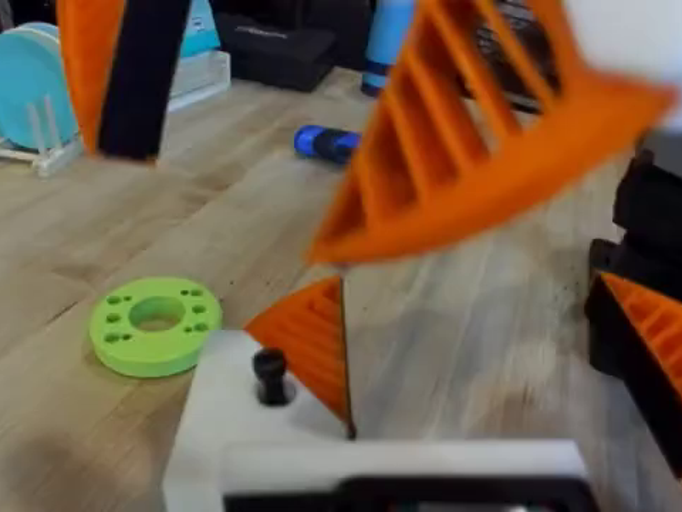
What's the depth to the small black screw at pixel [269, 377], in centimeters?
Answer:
12.6 cm
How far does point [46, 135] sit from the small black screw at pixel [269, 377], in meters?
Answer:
0.555 m
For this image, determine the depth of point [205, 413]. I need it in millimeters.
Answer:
126 mm
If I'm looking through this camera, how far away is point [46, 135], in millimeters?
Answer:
565 mm
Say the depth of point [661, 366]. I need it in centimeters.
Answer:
16.0 cm
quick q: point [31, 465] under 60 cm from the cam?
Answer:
Yes
